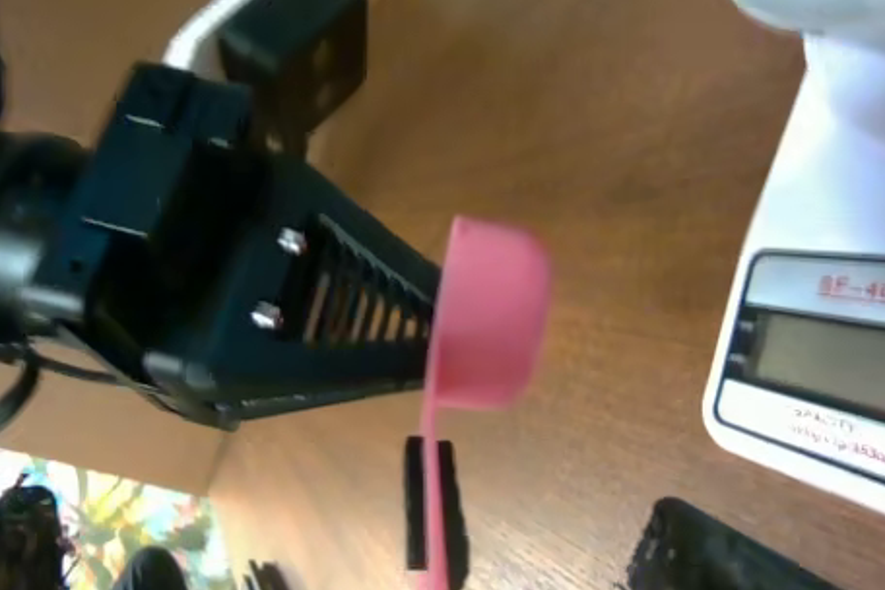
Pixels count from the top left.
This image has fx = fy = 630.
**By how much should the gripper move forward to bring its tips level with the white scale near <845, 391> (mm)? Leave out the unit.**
70

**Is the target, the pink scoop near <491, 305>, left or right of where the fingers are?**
right

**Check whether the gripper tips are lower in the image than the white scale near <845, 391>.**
yes

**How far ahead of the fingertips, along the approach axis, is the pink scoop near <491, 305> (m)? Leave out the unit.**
0.052

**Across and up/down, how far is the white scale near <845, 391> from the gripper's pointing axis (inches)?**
5.1 right; 0.8 down

